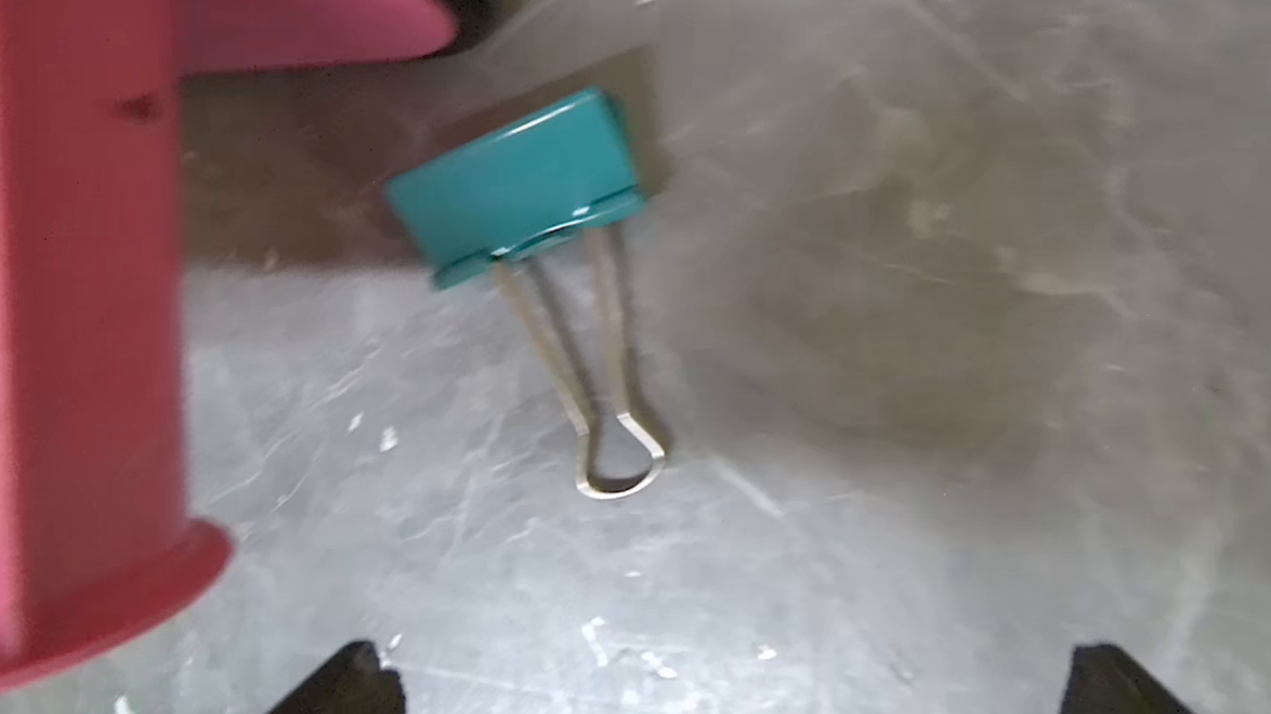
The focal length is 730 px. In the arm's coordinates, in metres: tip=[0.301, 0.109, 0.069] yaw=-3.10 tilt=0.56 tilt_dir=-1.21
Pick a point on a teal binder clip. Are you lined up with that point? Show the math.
Teal binder clip: pixel (539, 184)
Spot straight below the gripper: (776, 536)
Offset right in the picture: about -0.049 m
Offset up in the picture: about 0.070 m
Picture right, in the arm's axes = (cos(yaw), sin(yaw)) = (cos(-3.10), sin(-3.10)) = (-0.999, -0.042)
Picture up, in the arm's axes = (-sin(yaw), cos(yaw)) = (0.042, -0.999)
Move = offset right * picture right + offset up * picture up = -0.049 * (-0.999, -0.042) + 0.070 * (0.042, -0.999) = (0.052, -0.068) m
New position = tip + move = (0.301, 0.109) + (0.052, -0.068) = (0.353, 0.041) m
Distance to move = sqrt(0.052^2 + (-0.068)^2) = 0.086 m
Lined up (within 0.02 m)? 0.086 >= 0.02, so no
